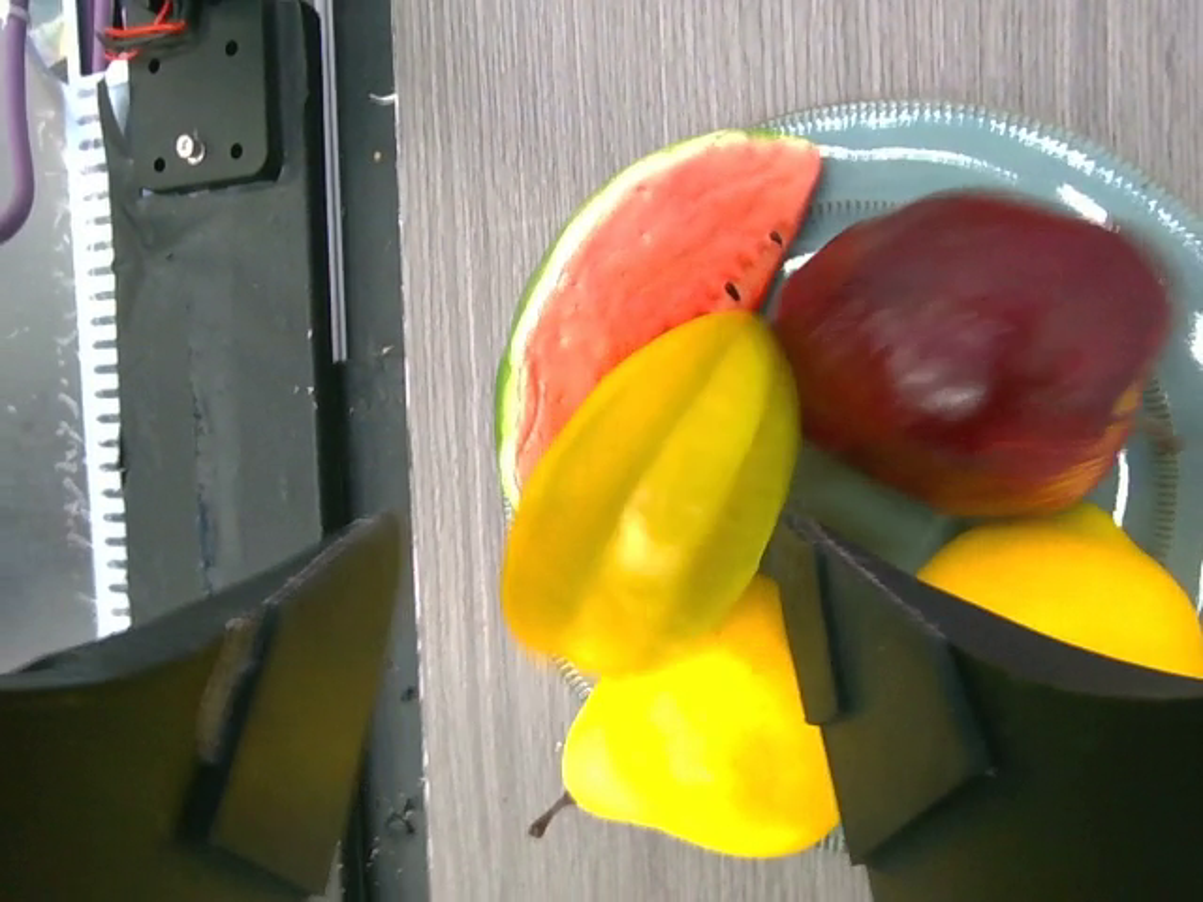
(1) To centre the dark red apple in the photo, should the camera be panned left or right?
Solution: Right.
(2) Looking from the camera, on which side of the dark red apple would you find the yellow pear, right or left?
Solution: Left.
